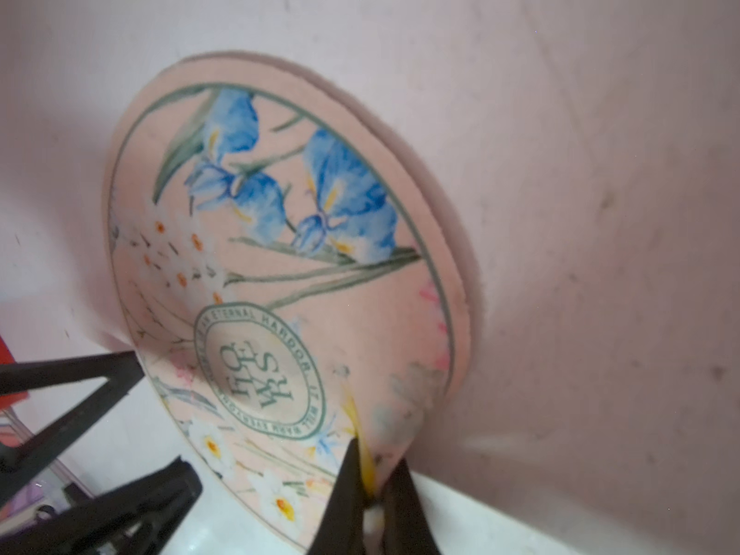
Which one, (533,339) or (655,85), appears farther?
(533,339)

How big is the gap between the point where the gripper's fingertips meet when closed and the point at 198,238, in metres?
0.085

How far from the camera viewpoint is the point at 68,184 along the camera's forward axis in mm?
143

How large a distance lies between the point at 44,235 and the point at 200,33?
0.566ft

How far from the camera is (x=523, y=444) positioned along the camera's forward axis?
0.075 meters

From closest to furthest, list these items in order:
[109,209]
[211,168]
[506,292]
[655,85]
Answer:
[655,85] < [506,292] < [211,168] < [109,209]

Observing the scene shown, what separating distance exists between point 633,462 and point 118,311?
0.684 ft

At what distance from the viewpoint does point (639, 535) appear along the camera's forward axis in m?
0.067

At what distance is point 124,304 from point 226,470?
89mm

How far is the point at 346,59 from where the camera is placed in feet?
0.204

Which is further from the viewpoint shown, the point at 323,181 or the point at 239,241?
the point at 239,241

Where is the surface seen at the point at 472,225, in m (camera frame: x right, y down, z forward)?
(0.021, -0.010, 0.062)

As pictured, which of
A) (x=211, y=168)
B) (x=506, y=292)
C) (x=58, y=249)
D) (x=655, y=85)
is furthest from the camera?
(x=58, y=249)

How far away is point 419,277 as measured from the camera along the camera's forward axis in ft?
0.228

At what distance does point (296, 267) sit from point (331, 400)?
4.2 centimetres

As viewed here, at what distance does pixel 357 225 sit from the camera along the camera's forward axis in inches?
2.78

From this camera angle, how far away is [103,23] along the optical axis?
9.5cm

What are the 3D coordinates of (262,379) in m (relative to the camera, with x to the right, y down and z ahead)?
(-0.038, 0.034, 0.112)

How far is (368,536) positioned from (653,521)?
0.066 m

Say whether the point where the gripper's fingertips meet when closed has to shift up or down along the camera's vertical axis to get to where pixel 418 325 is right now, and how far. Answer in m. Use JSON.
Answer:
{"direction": "up", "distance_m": 0.040}

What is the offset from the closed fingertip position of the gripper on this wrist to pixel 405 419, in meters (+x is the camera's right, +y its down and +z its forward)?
(0.006, -0.014, -0.009)

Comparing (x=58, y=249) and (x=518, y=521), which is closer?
(x=518, y=521)

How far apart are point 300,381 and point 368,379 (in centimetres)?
2.7

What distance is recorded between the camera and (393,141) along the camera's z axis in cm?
6.3

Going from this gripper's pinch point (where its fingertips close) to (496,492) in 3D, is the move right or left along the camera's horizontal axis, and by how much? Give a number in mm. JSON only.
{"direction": "right", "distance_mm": 30}

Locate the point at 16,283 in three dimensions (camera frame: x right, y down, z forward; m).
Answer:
(-0.254, 0.004, 0.233)

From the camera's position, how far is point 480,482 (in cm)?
8.5
